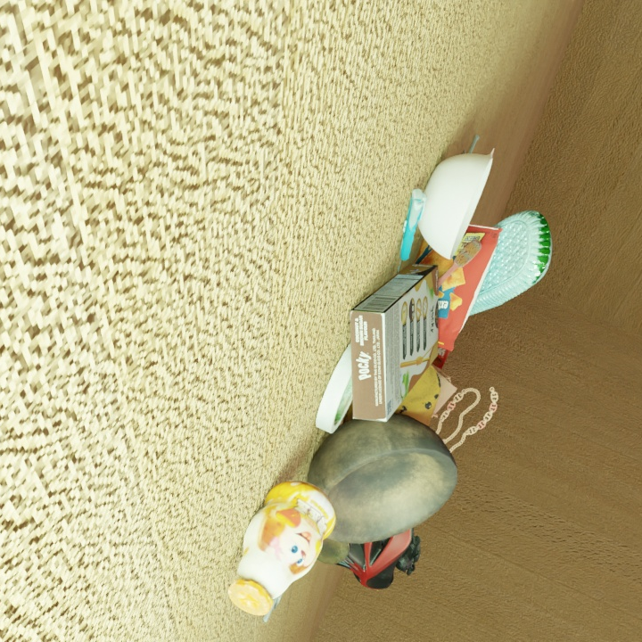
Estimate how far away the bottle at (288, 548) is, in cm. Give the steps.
Opposite edges: (312, 485), (245, 612)
Real span ≈ 11.5 cm
Span in pixels = √((312 - 245)² + (612 - 485)²) = 144 px
Focal length ≈ 820 px
Depth = focal length × real span / span in pixels = 820 × 11.5 / 144 = 65.5 cm
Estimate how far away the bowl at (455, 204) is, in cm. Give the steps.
Opposite edges: (493, 149), (449, 259)
Real span ≈ 12.4 cm
Span in pixels = √((493 - 449)² + (259 - 149)²) = 118 px
Depth = focal length × real span / span in pixels = 820 × 12.4 / 118 = 86.2 cm
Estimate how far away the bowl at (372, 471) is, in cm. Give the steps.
Opposite edges: (306, 479), (457, 479)
Real span ≈ 16.1 cm
Span in pixels = 457 - 306 = 151 px
Depth = focal length × real span / span in pixels = 820 × 16.1 / 151 = 87.4 cm
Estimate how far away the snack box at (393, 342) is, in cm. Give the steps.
Opposite edges: (392, 278), (391, 416)
Real span ≈ 13.4 cm
Span in pixels = √((392 - 391)² + (416 - 278)²) = 138 px
Depth = focal length × real span / span in pixels = 820 × 13.4 / 138 = 79.6 cm
